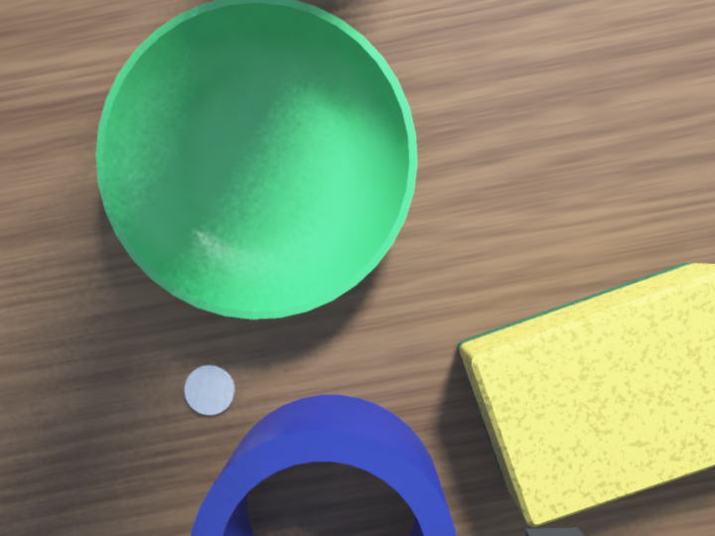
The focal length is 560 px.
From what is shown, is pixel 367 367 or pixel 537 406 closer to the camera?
pixel 537 406

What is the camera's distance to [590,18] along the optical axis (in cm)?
23.9

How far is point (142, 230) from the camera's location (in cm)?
22.6

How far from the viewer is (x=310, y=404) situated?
9.22 inches

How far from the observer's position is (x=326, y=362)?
0.25 m

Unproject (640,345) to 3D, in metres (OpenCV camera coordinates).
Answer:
(0.106, 0.029, 0.208)

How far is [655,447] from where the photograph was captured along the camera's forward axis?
20.9 cm

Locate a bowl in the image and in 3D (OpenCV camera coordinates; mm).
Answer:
(256, 157), at (-43, -48, 240)

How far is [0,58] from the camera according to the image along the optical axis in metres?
0.24

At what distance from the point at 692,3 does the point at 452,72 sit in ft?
0.35

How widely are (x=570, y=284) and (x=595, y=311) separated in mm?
32

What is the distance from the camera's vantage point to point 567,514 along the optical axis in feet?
0.69

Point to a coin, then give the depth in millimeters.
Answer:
(210, 389), 246 millimeters

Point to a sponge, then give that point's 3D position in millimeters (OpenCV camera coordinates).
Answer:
[601,393], at (92, 47, 209)

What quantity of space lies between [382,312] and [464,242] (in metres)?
0.05

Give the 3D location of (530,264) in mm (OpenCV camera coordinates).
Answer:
(76, -2, 244)

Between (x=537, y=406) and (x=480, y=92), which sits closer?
(x=537, y=406)

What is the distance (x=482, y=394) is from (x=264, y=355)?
96mm

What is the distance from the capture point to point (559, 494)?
0.691 feet
